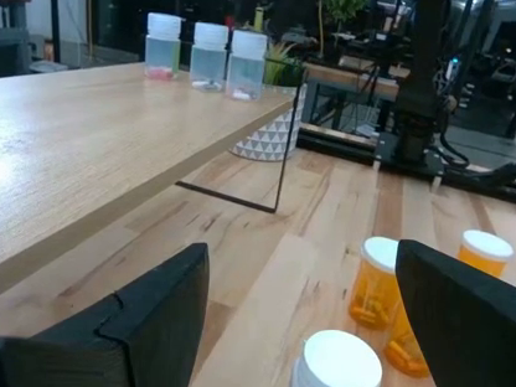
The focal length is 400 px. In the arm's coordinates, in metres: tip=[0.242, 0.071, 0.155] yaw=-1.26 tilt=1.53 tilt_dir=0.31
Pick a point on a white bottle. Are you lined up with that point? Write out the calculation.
White bottle: at (338, 371)
Going straight down, the gripper lands: below the image
Gap right in the image ≈ 0.039 m
Gap up in the image ≈ 0.047 m
Image right, in the arm's axes = (cos(yaw), sin(yaw)) = (cos(-1.26), sin(-1.26)) = (0.306, -0.952)
Image up, in the arm's axes = (-sin(yaw), cos(yaw)) = (0.952, 0.306)
Move = gap right * image right + gap up * image up = 0.039 * (0.306, -0.952) + 0.047 * (0.952, 0.306) = (0.057, -0.023) m
New position = tip + move = (0.242, 0.071) + (0.057, -0.023) = (0.299, 0.048) m
Length of the move = sqrt(0.057^2 + (-0.023)^2) = 0.061 m
Lined up (within 0.02 m)? 0.061 >= 0.02, so no
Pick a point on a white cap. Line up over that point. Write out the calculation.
White cap: at (483, 243)
Going straight down, the gripper lands: below the image
Gap right in the image ≈ 0.212 m
Gap up in the image ≈ 0.236 m
Image right, in the arm's axes = (cos(yaw), sin(yaw)) = (cos(-1.26), sin(-1.26)) = (0.306, -0.952)
Image up, in the arm's axes = (-sin(yaw), cos(yaw)) = (0.952, 0.306)
Move = gap right * image right + gap up * image up = 0.212 * (0.306, -0.952) + 0.236 * (0.952, 0.306) = (0.290, -0.130) m
New position = tip + move = (0.242, 0.071) + (0.290, -0.130) = (0.532, -0.059) m
Length of the move = sqrt(0.290^2 + (-0.130)^2) = 0.318 m
Lined up before the move (within 0.02 m)? 0.318 >= 0.02, so no
